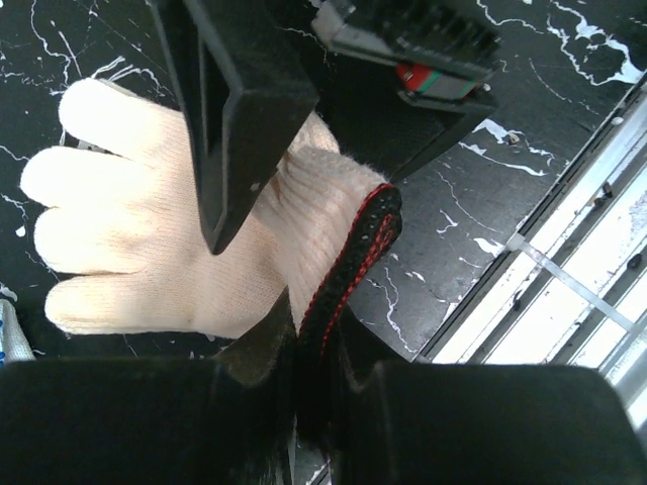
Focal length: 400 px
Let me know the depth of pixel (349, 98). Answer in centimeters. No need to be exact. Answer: approx. 17 centimeters
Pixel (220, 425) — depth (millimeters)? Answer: approx. 36 millimeters
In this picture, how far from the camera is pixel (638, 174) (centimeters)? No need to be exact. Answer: approx. 18 centimeters
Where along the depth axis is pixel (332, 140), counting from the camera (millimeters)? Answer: approx. 157 millimeters
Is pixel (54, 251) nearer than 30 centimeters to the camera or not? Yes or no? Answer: yes
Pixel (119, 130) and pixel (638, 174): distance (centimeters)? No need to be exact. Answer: approx. 25 centimeters
